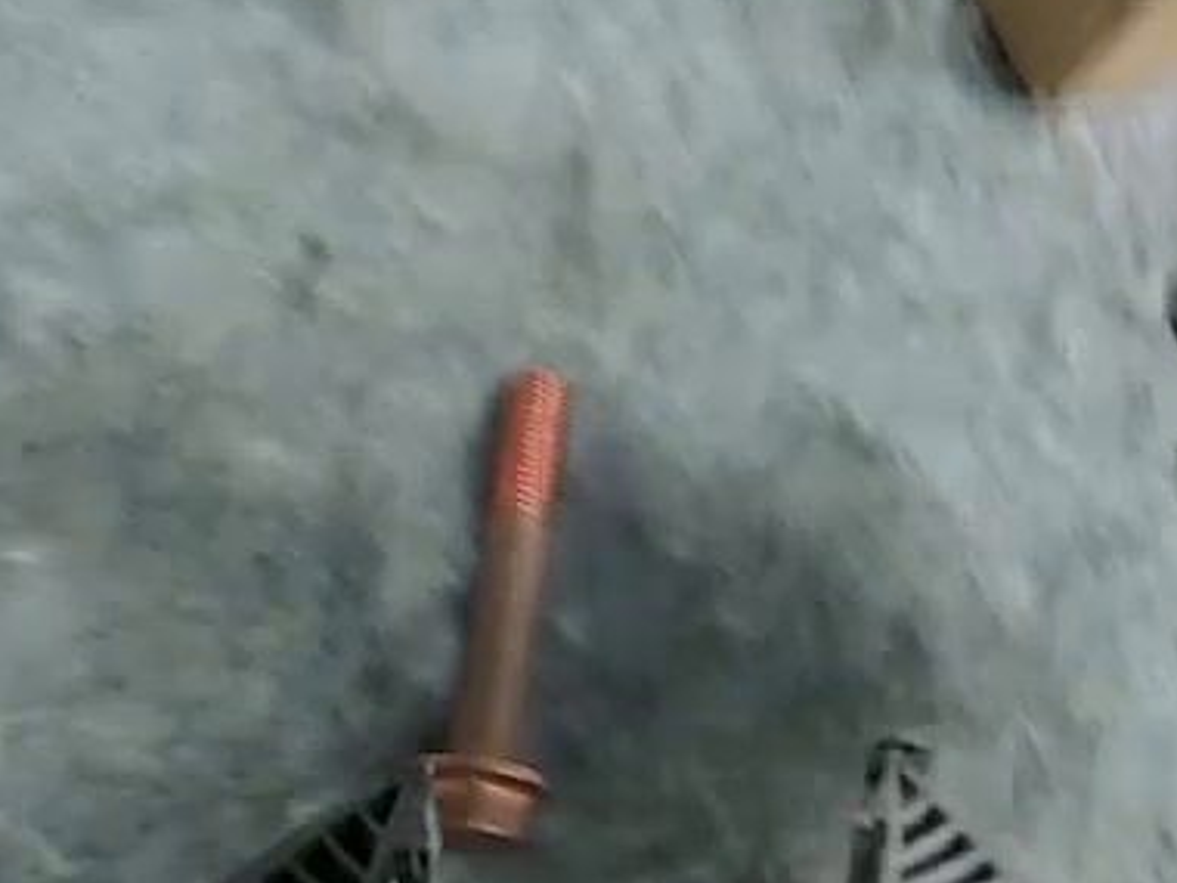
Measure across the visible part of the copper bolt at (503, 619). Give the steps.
True span ≈ 7.6 cm
Opposite edges: (488, 840), (521, 373)
Span in pixels = sqrt((521 - 488)^2 + (840 - 373)^2) = 468 px
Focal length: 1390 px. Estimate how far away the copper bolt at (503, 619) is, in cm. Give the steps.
Distance = focal length * true span / span in pixels = 1390 * 7.6 / 468 = 22.6 cm
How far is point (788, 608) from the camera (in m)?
0.22
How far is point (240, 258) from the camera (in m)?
0.23
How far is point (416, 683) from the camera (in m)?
0.21
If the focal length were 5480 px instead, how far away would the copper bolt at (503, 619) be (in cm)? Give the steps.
Distance = focal length * true span / span in pixels = 5480 * 7.6 / 468 = 89.0 cm
